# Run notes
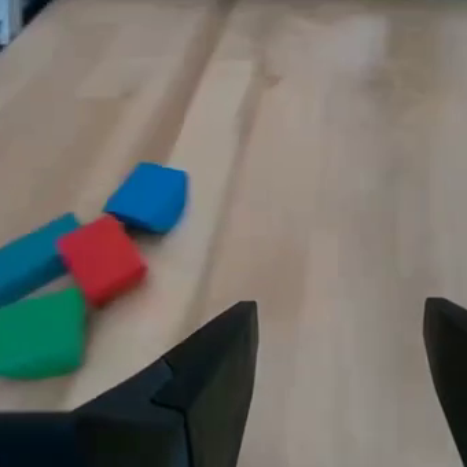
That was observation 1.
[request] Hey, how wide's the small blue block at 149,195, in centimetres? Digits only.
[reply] 3.6
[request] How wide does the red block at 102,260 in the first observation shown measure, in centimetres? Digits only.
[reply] 3.2
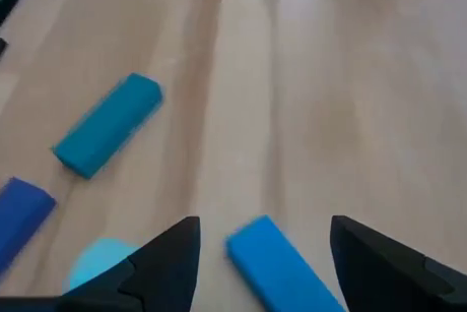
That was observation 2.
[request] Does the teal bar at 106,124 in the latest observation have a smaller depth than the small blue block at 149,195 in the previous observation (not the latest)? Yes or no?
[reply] yes
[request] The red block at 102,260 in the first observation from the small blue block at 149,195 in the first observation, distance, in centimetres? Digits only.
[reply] 4.3
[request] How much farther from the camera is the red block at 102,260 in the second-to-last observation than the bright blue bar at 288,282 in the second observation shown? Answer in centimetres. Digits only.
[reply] 7.0
